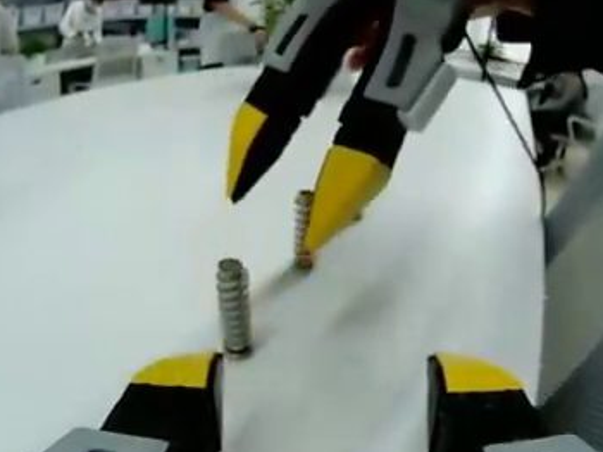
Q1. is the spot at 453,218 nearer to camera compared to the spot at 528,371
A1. no

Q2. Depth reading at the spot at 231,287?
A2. 16.4 cm

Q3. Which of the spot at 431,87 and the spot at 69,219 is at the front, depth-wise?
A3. the spot at 431,87

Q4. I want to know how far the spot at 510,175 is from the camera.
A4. 45.0 cm

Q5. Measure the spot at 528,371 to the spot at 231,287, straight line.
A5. 17.2 cm

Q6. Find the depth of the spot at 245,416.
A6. 15.5 cm

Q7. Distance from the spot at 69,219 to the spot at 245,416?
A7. 25.7 cm

